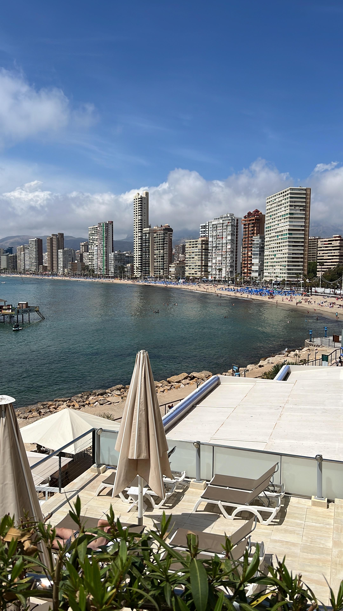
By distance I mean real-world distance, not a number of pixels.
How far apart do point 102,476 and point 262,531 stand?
2.72 m

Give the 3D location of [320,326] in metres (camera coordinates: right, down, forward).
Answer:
(19.99, 2.83, 54.62)

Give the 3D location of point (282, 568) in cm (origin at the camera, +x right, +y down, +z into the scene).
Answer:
(47, 111, 172)

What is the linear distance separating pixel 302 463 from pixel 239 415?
3.56 m

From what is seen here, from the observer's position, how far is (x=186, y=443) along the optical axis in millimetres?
6484

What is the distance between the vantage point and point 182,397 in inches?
866

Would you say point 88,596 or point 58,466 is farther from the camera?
point 58,466

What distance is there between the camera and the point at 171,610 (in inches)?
71.9

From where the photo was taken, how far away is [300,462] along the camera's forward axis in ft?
19.3

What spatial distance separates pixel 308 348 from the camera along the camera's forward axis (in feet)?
123

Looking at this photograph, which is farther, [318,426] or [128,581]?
[318,426]

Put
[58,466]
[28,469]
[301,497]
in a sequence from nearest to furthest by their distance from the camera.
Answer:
[28,469] → [301,497] → [58,466]

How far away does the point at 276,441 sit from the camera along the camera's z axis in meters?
7.80

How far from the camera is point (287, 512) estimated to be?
5570 mm

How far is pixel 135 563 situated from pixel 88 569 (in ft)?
1.69

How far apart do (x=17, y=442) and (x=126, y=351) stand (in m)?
33.5

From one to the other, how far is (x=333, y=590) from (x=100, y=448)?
13.4 ft

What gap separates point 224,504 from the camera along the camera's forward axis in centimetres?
552

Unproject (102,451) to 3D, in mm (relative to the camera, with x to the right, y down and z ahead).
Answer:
(-1186, 2493, 6961)

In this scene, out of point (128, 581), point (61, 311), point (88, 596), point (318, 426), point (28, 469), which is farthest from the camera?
point (61, 311)

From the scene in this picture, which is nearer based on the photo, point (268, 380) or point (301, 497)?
point (301, 497)

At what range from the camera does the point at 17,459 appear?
3.80 m

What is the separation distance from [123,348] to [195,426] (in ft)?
97.9
